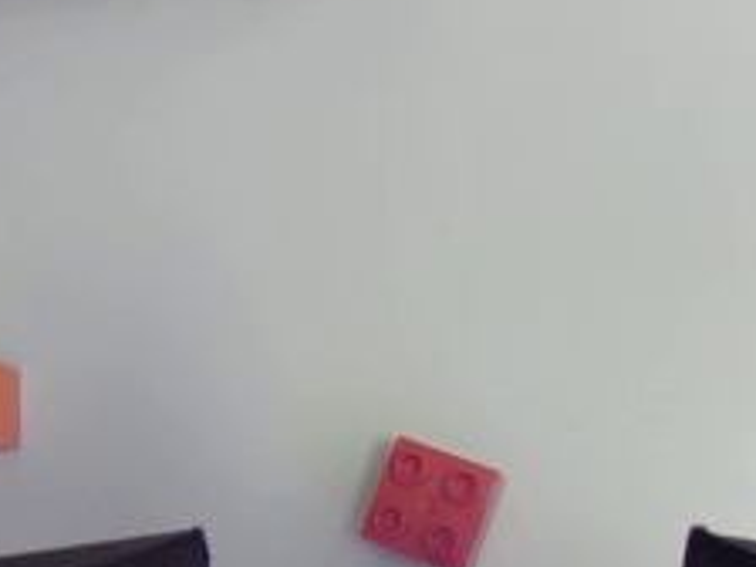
Could a parallel gripper set to 7.9 centimeters close around the glossy plastic brick at (437, 494)? Answer yes or no.
=> yes
